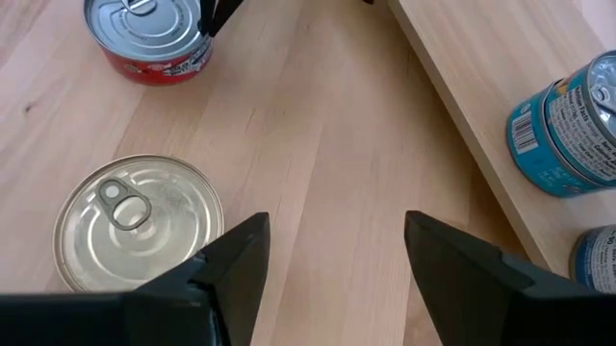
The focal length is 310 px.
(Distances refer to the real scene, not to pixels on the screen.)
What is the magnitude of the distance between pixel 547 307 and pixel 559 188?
8.56 inches

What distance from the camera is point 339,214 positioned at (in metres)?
0.241

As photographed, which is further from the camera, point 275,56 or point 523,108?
point 275,56

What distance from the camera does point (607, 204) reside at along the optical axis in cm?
24.1

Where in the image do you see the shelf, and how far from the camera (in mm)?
(481, 86), 252 mm

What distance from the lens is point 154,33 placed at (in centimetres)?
22.2

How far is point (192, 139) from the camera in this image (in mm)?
234

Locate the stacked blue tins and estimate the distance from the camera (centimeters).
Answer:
(570, 130), 19.4 centimeters

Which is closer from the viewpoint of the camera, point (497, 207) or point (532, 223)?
point (532, 223)

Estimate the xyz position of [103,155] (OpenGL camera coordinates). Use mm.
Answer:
(-142, 12, -218)

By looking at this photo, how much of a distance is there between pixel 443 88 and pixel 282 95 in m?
0.130

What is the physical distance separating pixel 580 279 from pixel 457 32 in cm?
20.8

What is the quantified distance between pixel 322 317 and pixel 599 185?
200 millimetres

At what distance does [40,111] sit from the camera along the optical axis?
0.217 metres

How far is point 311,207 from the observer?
9.38 inches

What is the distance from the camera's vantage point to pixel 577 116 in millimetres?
190

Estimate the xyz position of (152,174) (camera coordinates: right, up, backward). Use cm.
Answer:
(-9.0, -0.1, -18.3)

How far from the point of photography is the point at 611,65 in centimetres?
19.7

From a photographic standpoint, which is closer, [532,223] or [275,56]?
[532,223]
